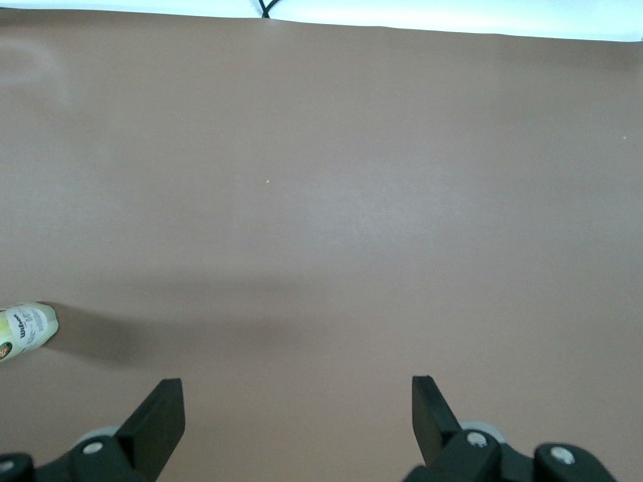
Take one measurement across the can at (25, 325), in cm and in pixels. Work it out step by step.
Actual size ≈ 6.8 cm
Endpoints: (21, 305), (31, 350)
Size in the image = √((31 - 21)² + (350 - 305)²) = 46 px
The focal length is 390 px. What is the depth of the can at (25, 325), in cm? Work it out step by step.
Distance = focal length · actual size / size in the image = 390 · 6.8 / 46 = 57.7 cm
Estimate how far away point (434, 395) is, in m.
0.13
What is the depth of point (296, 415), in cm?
63.9
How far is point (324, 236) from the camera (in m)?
0.63
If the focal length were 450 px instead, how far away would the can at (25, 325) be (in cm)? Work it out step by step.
Distance = focal length · actual size / size in the image = 450 · 6.8 / 46 = 66.5 cm
